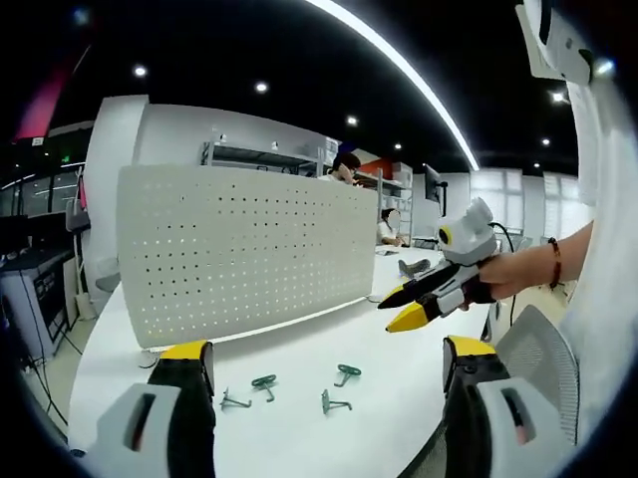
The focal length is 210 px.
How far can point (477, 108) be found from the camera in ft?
7.392

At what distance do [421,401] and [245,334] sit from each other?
395mm

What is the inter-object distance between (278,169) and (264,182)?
9.469ft

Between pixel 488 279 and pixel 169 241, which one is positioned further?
pixel 169 241

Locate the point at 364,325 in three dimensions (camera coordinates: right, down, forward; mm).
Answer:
(105, 213, 519)

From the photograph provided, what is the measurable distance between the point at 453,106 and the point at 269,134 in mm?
3064

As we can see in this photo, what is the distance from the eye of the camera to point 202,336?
0.365 meters

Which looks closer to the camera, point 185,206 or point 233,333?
point 185,206

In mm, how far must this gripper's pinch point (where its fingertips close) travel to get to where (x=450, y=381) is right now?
83

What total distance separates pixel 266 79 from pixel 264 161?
1.228 m

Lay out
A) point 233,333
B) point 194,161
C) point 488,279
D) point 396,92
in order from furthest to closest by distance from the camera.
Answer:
point 396,92 > point 194,161 > point 233,333 > point 488,279

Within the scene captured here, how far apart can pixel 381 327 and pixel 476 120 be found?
4.220 metres

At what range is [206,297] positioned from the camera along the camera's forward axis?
1.210 feet

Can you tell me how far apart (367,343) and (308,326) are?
0.517ft

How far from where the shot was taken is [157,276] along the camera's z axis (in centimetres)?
29.7

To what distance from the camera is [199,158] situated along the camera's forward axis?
87.99 inches

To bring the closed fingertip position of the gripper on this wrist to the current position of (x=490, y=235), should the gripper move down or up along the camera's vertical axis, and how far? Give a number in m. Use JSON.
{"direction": "up", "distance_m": 0.061}

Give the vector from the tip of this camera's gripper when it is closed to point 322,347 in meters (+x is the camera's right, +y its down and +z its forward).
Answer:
(-0.002, 0.171, 0.292)

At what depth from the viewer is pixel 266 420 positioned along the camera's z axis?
0.209 m

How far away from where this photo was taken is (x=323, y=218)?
0.540 metres

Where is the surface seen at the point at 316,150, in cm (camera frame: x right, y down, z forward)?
(-12.3, -144.3, 302.9)

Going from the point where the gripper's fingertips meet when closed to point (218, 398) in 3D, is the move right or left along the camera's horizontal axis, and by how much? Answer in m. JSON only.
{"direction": "left", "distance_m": 0.161}

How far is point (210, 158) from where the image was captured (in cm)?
179.6

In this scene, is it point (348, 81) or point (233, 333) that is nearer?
point (233, 333)

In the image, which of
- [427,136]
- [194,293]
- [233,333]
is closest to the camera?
[194,293]

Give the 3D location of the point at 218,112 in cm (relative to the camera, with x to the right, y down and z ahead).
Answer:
(-149.4, -187.2, 227.1)

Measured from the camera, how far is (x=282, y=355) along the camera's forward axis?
378 millimetres
